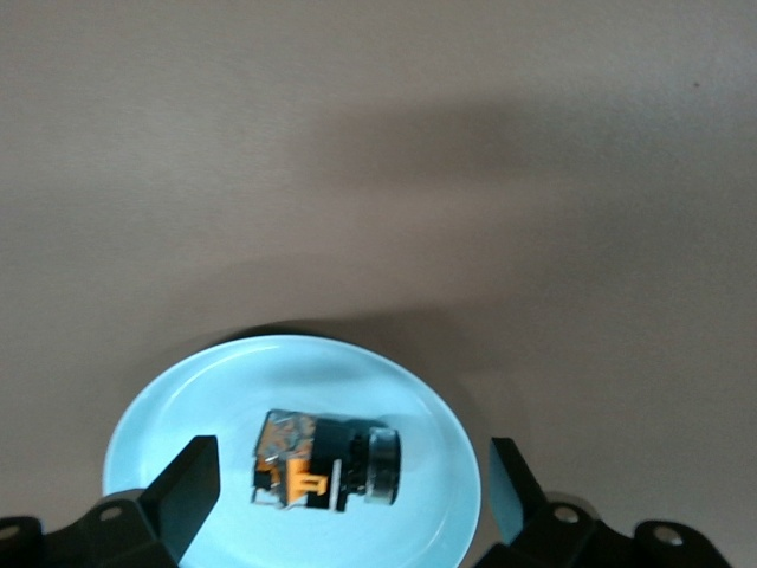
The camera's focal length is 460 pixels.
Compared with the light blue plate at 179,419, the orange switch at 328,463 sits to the right in the photo.
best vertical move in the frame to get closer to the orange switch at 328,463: down
